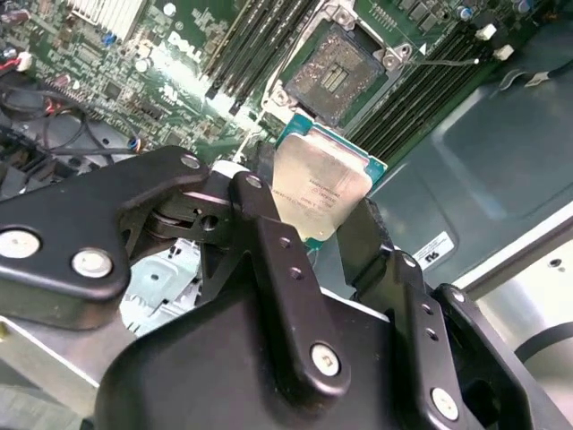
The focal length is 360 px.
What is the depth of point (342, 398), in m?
0.065
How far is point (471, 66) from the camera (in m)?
0.260
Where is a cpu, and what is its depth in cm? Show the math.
Position in the image: (321, 184)
Edges: (275, 146), (352, 210)
Size in pixels = sqrt((352 - 275)^2 + (210 - 146)^2) = 100 px
True size ≈ 4.3 cm
Distance from the camera = focal length * true size / size in pixels = 360 * 4.3 / 100 = 15.5 cm
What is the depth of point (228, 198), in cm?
10.7
